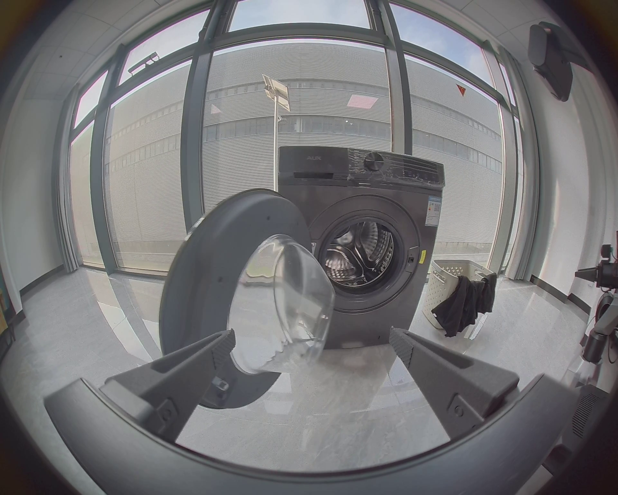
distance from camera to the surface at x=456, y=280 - 642 millimeters
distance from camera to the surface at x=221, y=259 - 183 millimeters
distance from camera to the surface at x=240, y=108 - 911 millimeters
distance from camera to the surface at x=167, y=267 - 1262 millimeters
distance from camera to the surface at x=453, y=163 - 1015 millimeters
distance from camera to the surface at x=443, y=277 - 726 millimeters
